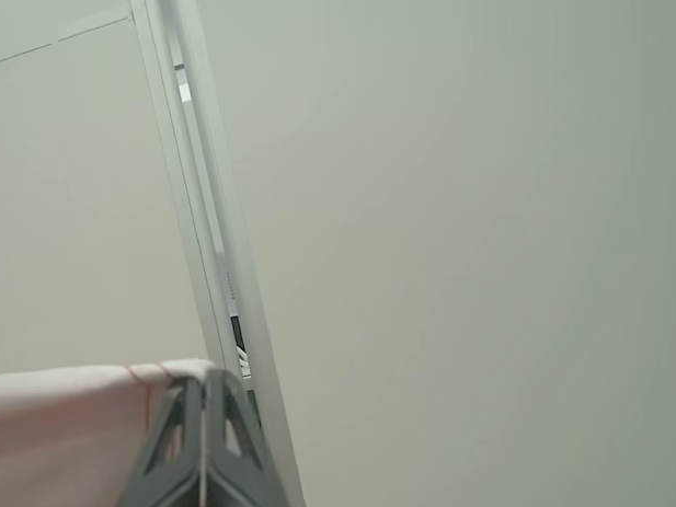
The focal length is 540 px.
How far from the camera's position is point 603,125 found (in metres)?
0.655

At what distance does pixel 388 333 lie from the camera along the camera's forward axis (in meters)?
0.593

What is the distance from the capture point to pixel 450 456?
0.625 meters

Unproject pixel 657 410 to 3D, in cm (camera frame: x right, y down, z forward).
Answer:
(32.5, 16.6, 64.7)

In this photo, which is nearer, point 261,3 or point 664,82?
point 261,3

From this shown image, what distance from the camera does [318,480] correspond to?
1.816 feet

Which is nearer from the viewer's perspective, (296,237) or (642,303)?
(296,237)

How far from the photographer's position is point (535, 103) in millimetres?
638

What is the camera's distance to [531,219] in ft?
2.087

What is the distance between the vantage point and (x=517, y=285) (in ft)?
2.084

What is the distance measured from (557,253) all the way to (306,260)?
0.266 metres

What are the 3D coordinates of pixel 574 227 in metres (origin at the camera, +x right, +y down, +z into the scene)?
(0.239, -0.025, 0.649)

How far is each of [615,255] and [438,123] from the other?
23.3 cm

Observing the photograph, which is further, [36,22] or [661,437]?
[661,437]

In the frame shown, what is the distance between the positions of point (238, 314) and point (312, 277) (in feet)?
0.281

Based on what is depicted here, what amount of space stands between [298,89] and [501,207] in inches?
9.61

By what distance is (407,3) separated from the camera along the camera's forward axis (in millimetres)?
609

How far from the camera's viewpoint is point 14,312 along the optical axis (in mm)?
518

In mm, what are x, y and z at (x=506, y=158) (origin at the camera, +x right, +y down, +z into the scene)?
(167, -96, 630)

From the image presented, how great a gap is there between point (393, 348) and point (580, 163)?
0.273m

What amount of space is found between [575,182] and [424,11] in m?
0.237
